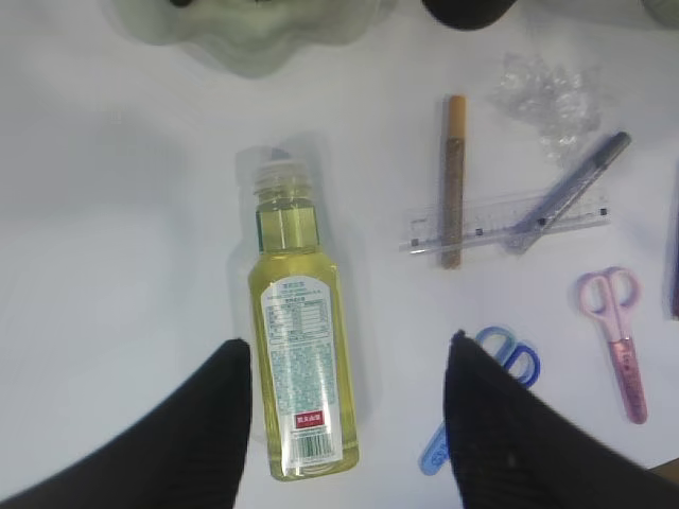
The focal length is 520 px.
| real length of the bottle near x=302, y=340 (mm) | 202 |
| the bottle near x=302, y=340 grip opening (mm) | 58 |
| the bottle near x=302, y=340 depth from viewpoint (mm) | 324 |
